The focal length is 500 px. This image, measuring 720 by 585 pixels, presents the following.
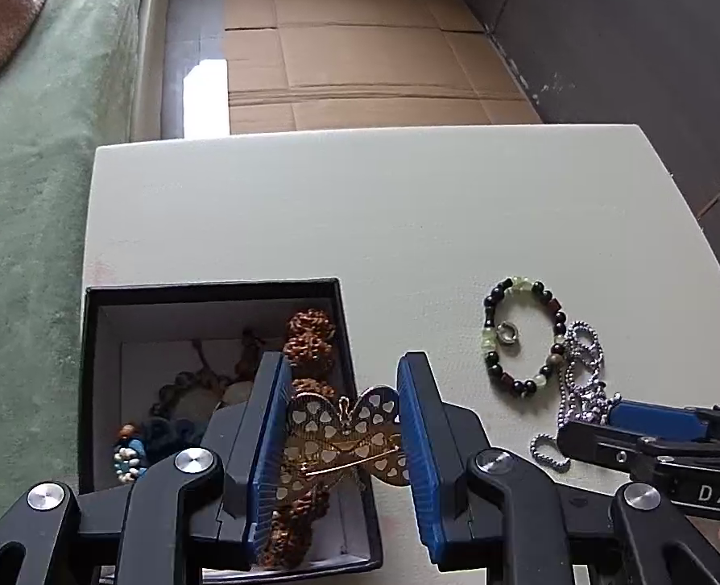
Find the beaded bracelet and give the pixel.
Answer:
(523, 336)

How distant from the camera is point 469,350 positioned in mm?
260

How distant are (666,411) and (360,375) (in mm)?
165

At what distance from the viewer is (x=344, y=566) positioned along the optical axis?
0.505 feet

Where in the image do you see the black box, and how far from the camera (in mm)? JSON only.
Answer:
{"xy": [208, 300], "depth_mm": 193}

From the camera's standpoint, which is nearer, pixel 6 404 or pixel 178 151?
pixel 6 404

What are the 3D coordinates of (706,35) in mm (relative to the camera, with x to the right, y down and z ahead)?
(544, -374, 548)

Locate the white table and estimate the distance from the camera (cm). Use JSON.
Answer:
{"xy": [402, 211], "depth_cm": 29.3}

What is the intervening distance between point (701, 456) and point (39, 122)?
412 mm

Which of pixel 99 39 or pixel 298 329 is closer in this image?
pixel 298 329

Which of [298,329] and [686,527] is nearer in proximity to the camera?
[686,527]

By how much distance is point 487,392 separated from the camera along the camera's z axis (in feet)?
0.822

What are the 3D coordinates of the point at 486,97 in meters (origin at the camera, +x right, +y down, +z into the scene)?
(0.287, -0.427, 1.020)

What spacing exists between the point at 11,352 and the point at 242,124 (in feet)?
2.452

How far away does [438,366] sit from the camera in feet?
0.830

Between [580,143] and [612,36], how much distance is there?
24.11 inches

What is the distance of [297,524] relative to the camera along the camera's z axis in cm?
15.2

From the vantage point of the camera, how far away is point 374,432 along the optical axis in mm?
117

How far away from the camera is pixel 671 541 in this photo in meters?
0.058

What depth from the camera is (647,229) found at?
322mm
